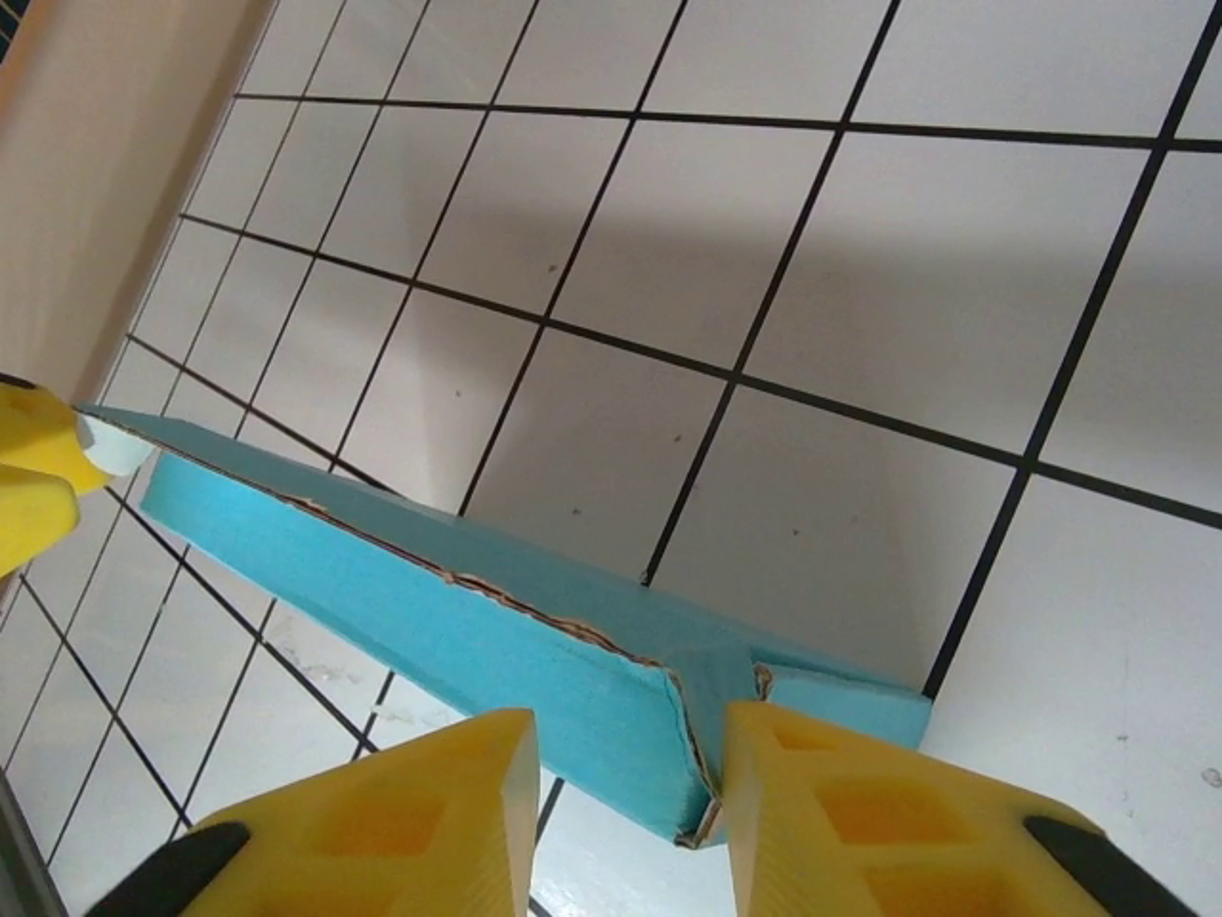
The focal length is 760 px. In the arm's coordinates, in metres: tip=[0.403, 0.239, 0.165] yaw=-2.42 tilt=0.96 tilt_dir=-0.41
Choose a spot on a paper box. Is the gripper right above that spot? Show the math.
Paper box: pixel (625, 669)
Going straight down, the gripper lands at: (692, 745)
Gap right in the image ≈ -0.011 m
Gap up in the image ≈ 0.012 m
Image right, in the arm's axes = (cos(yaw), sin(yaw)) = (cos(-2.42), sin(-2.42)) = (-0.751, -0.661)
Image up, in the arm's axes = (-sin(yaw), cos(yaw)) = (0.661, -0.751)
Move = gap right × image right + gap up × image up = -0.011 × (-0.751, -0.661) + 0.012 × (0.661, -0.751) = (0.016, -0.002) m
Target = tip + move = (0.403, 0.239) + (0.016, -0.002) = (0.419, 0.237) m
Distance to move = √(0.016² + (-0.002)²) = 0.016 m
Lined up (within 0.02 m)? 0.016 < 0.02, so yes
